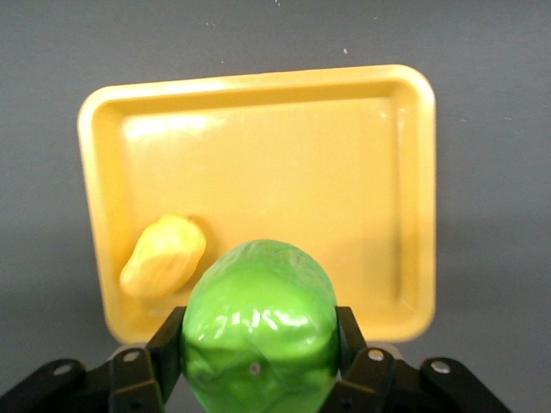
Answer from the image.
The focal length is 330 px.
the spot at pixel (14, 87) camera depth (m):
0.336
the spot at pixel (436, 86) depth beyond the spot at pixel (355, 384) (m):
0.229
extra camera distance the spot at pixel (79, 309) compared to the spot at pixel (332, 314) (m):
0.230
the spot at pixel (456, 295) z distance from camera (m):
0.352
